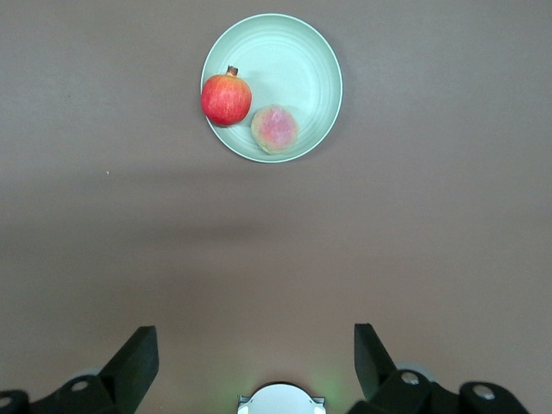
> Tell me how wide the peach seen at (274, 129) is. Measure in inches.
3.0 in
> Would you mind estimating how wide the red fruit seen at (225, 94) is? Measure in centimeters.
Approximately 7.7 cm.
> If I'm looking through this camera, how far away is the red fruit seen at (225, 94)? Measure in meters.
0.501 m.
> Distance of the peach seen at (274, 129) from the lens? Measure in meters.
0.513 m.
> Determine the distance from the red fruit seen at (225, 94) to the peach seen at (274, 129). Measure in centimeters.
I get 9.0 cm.
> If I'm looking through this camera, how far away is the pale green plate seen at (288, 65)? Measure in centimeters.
That's 53.6 cm.
